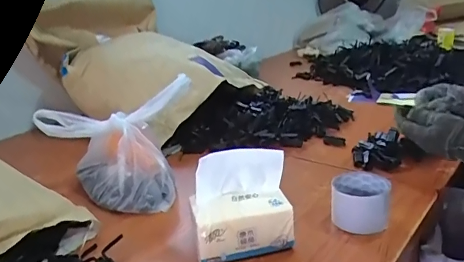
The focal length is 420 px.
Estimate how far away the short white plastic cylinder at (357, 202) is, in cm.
63.6
